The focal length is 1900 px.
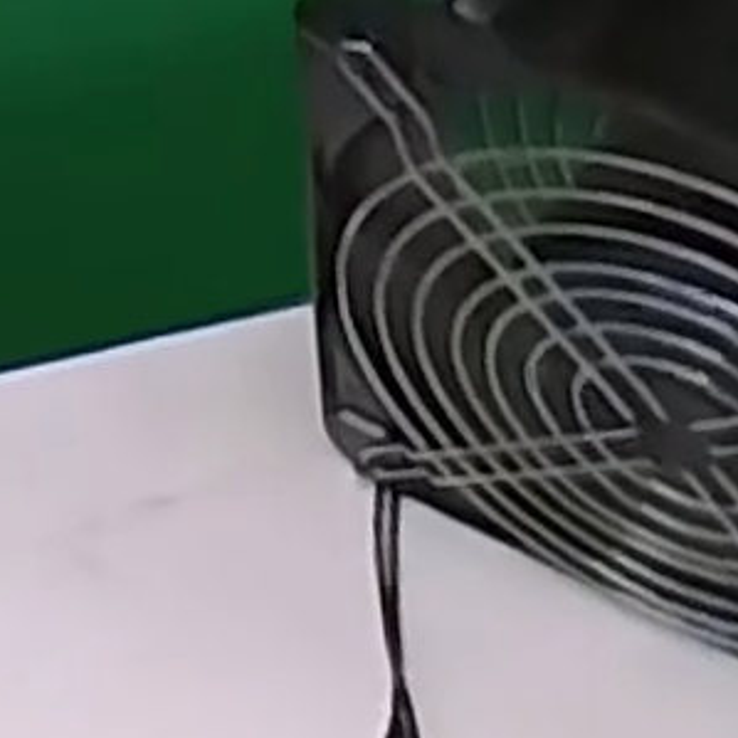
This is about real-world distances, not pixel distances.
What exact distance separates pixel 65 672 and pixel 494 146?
14.9 centimetres

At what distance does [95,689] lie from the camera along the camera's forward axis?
382mm

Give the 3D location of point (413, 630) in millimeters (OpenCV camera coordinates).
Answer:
(9, 54, 398)

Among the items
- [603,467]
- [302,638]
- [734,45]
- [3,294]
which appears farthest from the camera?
[3,294]

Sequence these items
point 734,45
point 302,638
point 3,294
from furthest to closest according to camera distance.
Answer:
point 3,294 > point 302,638 > point 734,45

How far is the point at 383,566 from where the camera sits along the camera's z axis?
40.3cm

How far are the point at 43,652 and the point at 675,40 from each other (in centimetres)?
18.1

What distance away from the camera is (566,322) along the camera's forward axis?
0.321 meters

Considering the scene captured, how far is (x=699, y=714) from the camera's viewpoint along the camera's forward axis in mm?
390

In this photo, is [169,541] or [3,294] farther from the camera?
[3,294]

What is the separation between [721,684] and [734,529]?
0.063 meters

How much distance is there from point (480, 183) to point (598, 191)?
0.78 inches

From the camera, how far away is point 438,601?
1.322 ft

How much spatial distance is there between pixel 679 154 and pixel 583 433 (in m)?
0.077

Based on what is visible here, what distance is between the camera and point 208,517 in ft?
1.352

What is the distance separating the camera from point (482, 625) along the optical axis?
40.1 cm

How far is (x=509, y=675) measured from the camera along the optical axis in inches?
15.47

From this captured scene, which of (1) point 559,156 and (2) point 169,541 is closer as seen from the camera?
(1) point 559,156

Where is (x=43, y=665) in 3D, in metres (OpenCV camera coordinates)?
(-0.064, 0.058, 0.385)

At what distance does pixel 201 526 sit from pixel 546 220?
13.4 cm

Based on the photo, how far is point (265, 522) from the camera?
1.346 ft

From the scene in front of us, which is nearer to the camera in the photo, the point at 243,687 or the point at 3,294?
the point at 243,687

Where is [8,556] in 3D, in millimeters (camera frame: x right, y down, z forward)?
(-73, 38, 401)
